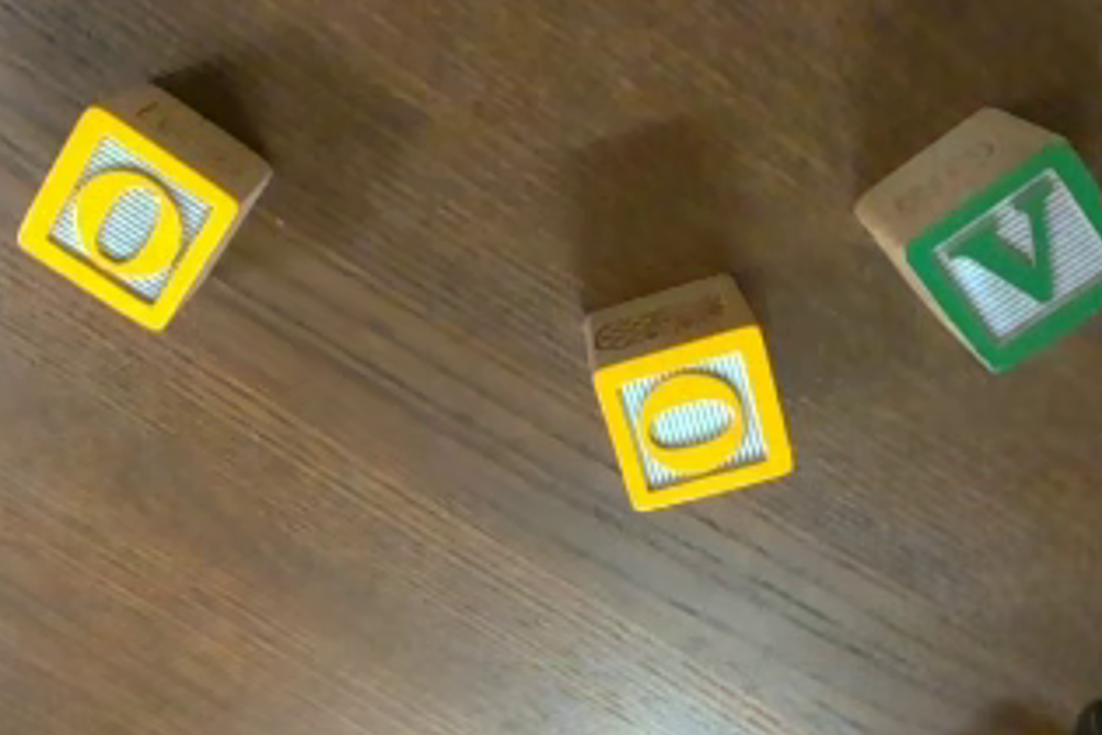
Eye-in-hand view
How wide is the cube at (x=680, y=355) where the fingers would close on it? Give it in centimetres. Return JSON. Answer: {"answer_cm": 3.0}
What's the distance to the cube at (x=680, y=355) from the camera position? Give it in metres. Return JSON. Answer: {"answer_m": 0.199}
